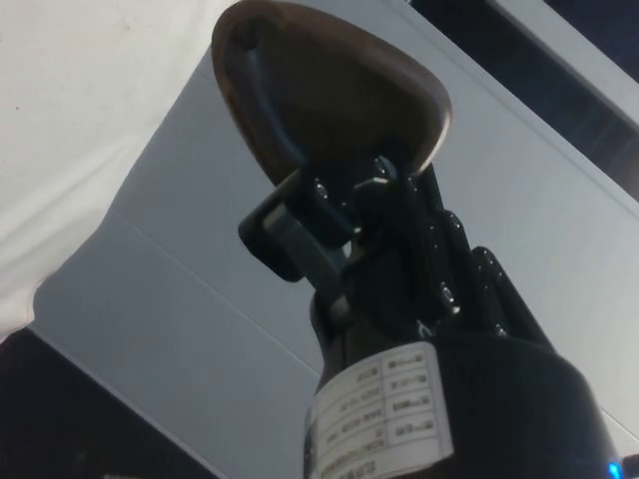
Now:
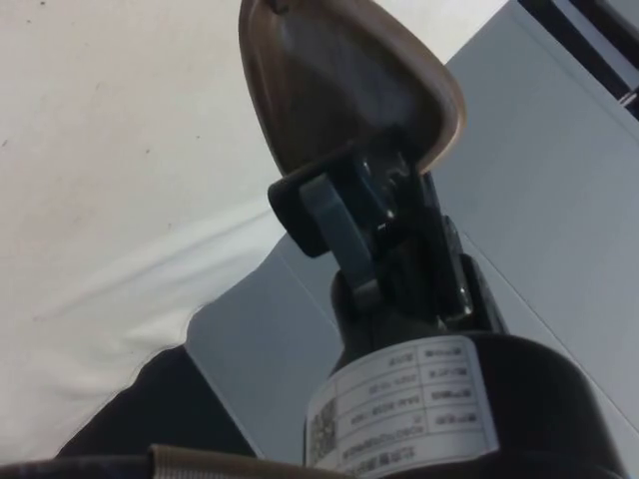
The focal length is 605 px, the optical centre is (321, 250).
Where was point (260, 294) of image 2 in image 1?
[93, 251]
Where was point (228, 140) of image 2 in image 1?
[47, 106]
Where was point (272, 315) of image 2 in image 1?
[112, 270]
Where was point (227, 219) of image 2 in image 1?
[57, 187]
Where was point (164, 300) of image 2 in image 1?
[3, 286]
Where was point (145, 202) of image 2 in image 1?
out of view
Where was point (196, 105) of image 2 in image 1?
[9, 78]
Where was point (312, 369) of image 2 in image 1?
[167, 313]
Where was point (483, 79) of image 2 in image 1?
out of view
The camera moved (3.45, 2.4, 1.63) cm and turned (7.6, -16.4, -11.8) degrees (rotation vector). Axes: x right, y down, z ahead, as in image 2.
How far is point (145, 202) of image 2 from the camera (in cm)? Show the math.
Match in image 1: out of view, so can't triangulate
Estimated depth ~ 57.6 cm
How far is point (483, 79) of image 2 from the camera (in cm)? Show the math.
Match in image 1: out of view, so can't triangulate
Estimated depth ~ 137.3 cm
